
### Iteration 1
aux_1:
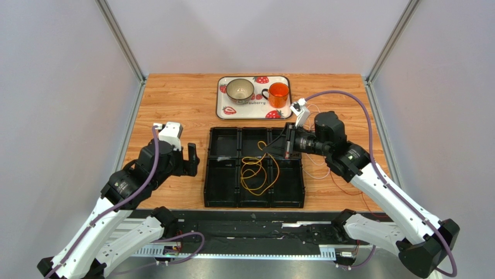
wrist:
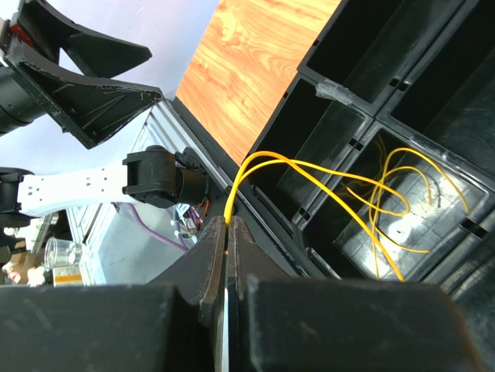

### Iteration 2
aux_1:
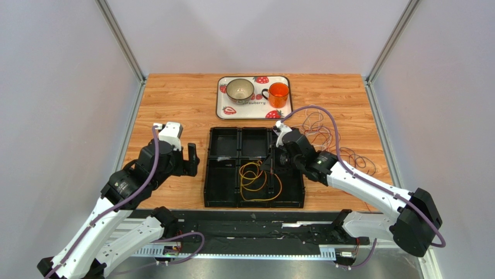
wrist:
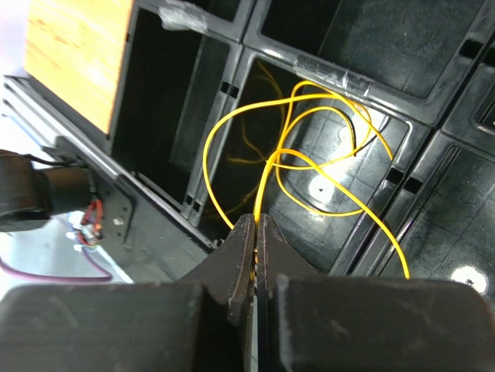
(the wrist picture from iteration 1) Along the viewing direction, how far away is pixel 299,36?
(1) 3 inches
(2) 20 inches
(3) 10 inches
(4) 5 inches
2

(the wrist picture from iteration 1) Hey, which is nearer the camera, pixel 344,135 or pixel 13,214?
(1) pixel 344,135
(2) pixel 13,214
1

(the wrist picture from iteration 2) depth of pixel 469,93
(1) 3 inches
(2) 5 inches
2

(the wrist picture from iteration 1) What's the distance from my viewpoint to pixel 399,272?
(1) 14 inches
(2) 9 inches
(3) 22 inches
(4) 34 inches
1

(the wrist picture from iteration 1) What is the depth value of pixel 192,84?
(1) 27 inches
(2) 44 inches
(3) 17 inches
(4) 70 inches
1

